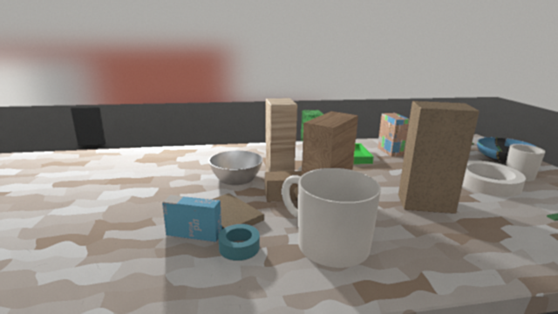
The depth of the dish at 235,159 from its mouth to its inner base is 1.3 inches.
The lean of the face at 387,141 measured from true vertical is 0 degrees.
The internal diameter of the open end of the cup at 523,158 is 1.8 inches.
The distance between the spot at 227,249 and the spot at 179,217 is 3.2 inches.
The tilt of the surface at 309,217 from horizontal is 88 degrees.
